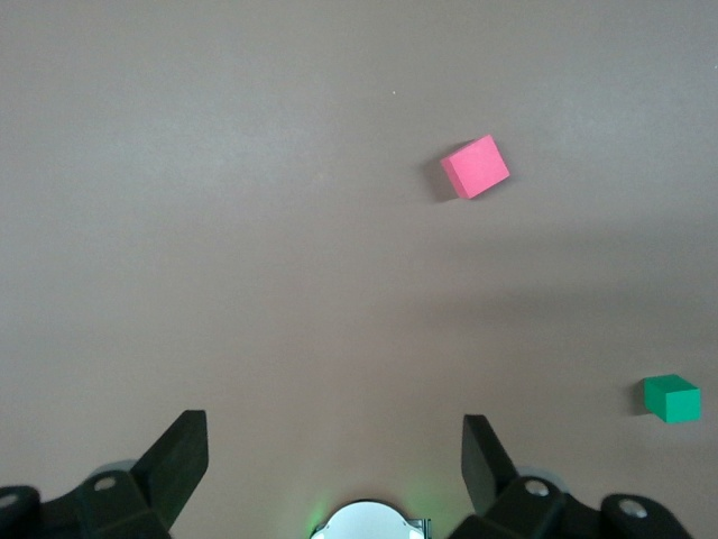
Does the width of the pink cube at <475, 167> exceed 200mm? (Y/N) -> N
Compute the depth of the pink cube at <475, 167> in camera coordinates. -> 550mm
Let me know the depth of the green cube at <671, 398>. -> 621mm
